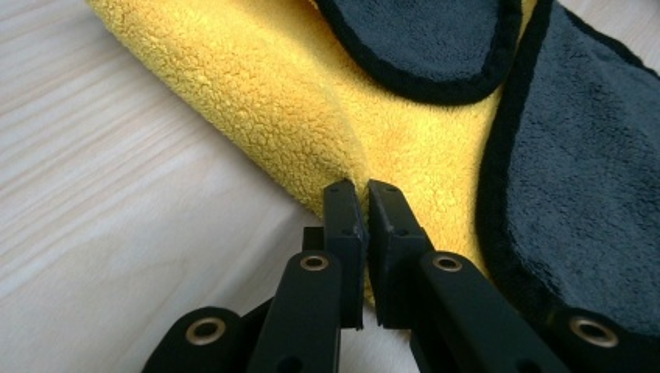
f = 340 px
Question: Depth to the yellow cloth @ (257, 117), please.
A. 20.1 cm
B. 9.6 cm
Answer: B. 9.6 cm

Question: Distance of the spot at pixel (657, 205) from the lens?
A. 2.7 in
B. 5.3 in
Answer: B. 5.3 in

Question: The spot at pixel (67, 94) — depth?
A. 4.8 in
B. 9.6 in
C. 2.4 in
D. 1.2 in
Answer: A. 4.8 in

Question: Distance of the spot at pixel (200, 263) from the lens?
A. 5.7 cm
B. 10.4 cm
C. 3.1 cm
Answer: B. 10.4 cm

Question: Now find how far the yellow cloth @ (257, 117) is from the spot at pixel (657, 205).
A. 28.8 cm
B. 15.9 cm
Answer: B. 15.9 cm

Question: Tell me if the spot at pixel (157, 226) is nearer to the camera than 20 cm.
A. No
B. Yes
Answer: B. Yes

